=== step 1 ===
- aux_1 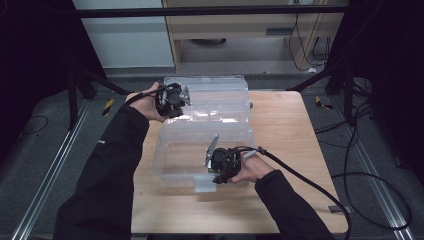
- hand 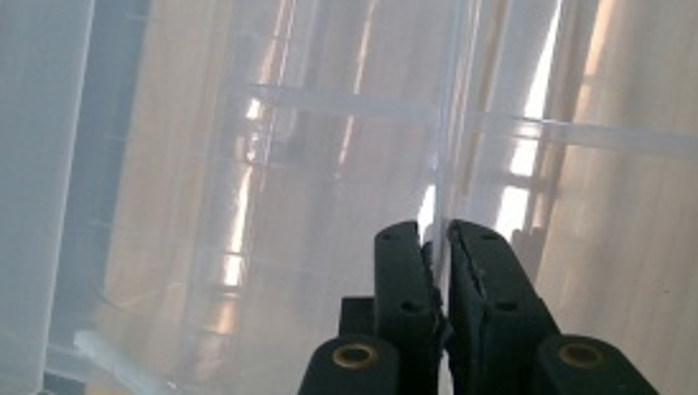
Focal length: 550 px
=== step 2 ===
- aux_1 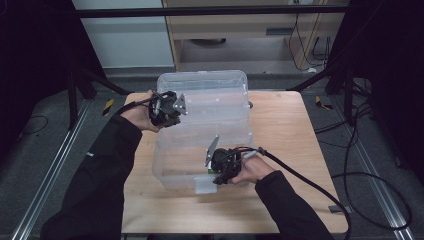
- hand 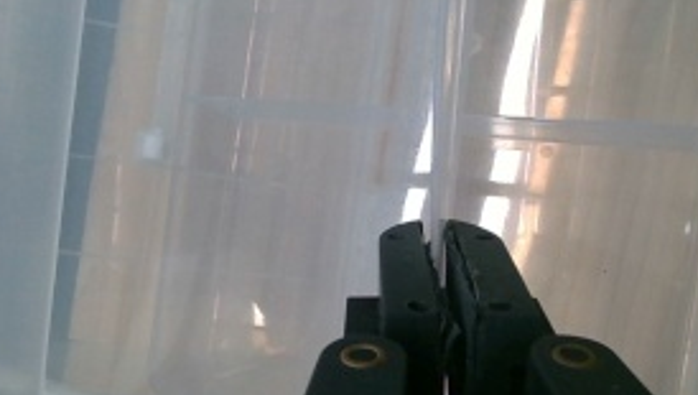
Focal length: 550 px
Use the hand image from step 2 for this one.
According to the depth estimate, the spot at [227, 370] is 34.1 cm from the camera.
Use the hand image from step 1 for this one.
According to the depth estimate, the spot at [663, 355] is 24.5 cm from the camera.
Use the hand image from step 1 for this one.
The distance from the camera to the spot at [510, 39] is 28.1 cm.
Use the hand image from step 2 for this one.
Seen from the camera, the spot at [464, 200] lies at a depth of 29.9 cm.
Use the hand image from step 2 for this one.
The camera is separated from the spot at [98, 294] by 40.1 cm.
